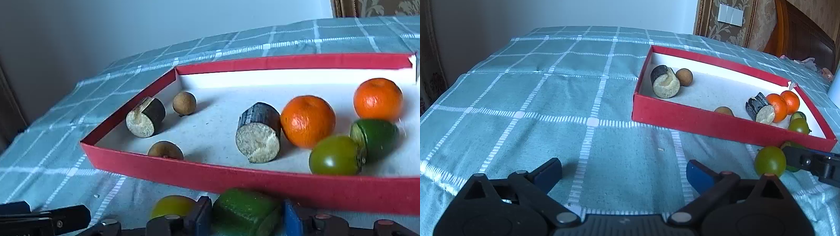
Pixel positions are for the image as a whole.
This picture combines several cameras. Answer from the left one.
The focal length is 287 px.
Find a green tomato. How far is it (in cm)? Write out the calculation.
Position in the image: (336, 155)
Edges: (309, 155), (357, 155)
Span in pixels = 357 - 309 = 48 px
True span ≈ 3.1 cm
Depth = focal length × true span / span in pixels = 287 × 3.1 / 48 = 18.5 cm
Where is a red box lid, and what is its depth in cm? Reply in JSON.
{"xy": [326, 191], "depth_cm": 15.9}
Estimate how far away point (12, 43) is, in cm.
77.9
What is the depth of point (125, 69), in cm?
57.4
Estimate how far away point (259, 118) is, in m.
0.219
